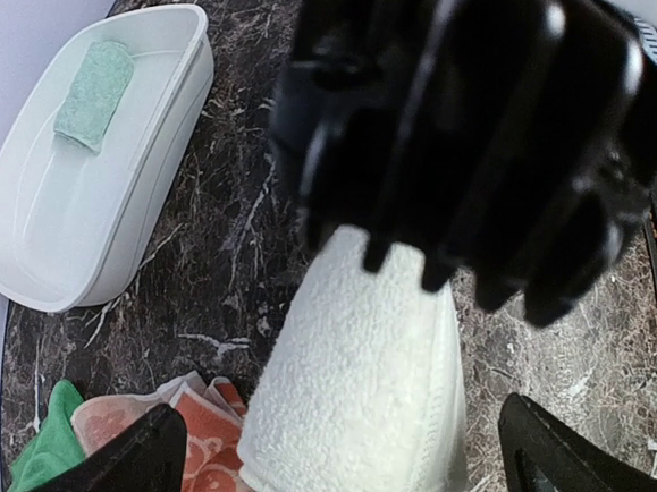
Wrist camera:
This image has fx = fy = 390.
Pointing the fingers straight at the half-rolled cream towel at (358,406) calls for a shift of 0 cm to the right and 1 cm up.
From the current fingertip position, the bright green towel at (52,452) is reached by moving 27 cm to the left, 21 cm down and 8 cm forward.
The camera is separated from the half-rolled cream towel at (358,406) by 9 cm.
